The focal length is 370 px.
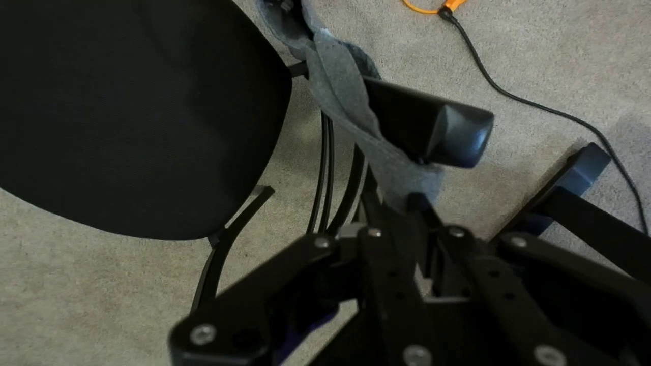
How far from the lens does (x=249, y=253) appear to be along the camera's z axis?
1.175 m

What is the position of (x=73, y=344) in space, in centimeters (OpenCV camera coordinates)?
(-88.7, 56.0, 130.1)

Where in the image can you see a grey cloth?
(343,94)

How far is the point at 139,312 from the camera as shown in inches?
49.40

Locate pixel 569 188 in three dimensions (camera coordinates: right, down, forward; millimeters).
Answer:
(645, 13, 997)

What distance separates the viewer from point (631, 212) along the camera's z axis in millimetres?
1106

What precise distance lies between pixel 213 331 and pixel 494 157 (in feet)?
3.617

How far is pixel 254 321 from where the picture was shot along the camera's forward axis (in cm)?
8.8

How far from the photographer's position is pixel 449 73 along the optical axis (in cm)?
98.9

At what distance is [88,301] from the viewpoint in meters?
1.243

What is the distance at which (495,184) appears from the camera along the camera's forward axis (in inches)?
42.78

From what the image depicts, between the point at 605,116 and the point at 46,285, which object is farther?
the point at 46,285

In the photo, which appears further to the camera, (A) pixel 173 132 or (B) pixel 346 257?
(A) pixel 173 132

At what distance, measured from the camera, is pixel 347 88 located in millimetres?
202

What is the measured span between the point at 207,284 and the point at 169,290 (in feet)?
2.365

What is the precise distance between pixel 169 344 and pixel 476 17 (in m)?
1.058

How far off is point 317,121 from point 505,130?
52.3 centimetres

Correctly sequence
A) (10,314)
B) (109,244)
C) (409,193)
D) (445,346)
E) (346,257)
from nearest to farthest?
(445,346)
(346,257)
(409,193)
(109,244)
(10,314)
